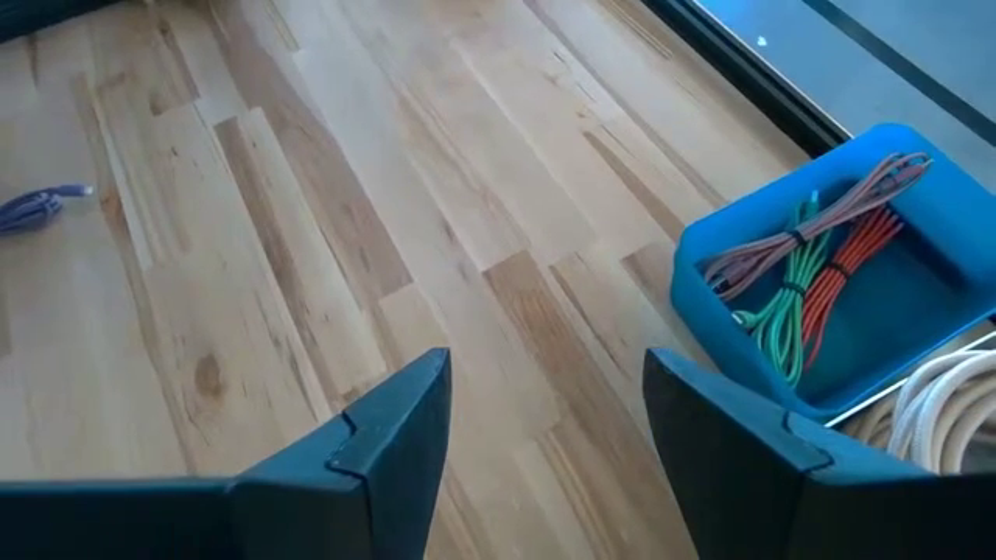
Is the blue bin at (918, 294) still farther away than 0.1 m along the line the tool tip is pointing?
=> yep
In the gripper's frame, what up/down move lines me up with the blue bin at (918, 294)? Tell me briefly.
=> Move 0.073 m down.
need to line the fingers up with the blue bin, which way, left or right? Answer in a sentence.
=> From the hand's current position, the blue bin is to the right.
